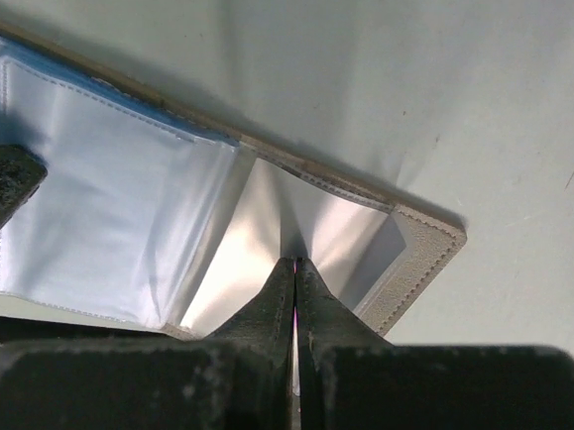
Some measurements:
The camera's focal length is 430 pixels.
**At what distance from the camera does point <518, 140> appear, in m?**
0.115 metres

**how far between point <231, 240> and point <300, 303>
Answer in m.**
0.051 metres

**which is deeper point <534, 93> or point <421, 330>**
point <421, 330>

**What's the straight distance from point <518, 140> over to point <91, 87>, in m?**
0.114 metres

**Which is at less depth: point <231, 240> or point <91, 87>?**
point <91, 87>

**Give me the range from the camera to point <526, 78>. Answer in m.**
0.104 metres

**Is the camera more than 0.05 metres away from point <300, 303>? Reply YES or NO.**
YES

